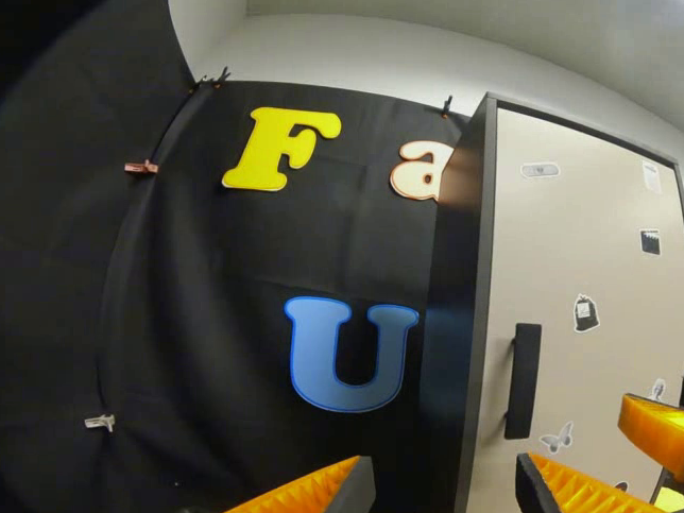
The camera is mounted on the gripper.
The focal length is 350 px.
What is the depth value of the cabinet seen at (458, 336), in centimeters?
Approx. 38.8 cm.

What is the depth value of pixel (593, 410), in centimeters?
Approx. 28.6 cm.

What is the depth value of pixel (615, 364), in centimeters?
Approx. 29.7 cm.

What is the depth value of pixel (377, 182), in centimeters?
Approx. 89.9 cm.

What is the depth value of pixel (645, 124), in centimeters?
Approx. 110.0 cm.

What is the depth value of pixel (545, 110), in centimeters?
Approx. 41.2 cm.

